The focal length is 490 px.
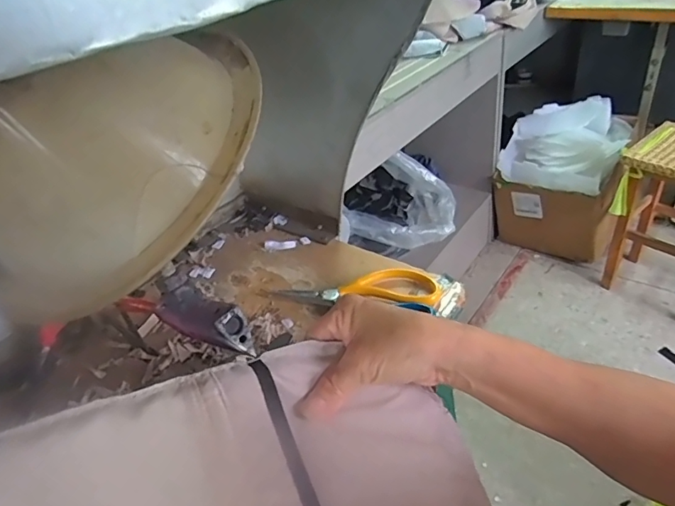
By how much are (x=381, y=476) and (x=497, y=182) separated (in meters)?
1.549

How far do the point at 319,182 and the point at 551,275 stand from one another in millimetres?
1349

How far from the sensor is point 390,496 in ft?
1.020

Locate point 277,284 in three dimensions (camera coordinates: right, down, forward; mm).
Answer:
(-68, 36, 566)

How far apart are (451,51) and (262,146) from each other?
0.865 metres

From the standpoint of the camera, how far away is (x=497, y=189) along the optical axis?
1.724 m

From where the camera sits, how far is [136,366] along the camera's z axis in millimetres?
487

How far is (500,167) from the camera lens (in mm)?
1684

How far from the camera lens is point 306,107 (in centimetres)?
54.1

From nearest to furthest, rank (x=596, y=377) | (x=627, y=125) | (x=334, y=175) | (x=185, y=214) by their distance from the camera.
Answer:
(x=185, y=214) → (x=596, y=377) → (x=334, y=175) → (x=627, y=125)

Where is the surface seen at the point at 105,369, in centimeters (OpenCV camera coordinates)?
(-22.2, 11.2, 48.9)

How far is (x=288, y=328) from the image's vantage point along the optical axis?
503 mm

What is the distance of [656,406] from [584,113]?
1.713 metres

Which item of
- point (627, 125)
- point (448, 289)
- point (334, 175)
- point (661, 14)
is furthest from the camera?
point (627, 125)

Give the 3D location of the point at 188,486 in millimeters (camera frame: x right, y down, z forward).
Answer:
(-84, 133, 285)

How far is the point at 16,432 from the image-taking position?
297 mm

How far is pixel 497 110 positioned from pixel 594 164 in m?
0.371

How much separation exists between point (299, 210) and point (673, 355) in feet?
4.158

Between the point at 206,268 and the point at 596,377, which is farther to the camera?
the point at 206,268

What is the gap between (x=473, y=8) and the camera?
4.470 feet

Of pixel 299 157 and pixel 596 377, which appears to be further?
pixel 299 157

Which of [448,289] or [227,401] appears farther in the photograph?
[448,289]

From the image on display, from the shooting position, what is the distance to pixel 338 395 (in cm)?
33.2
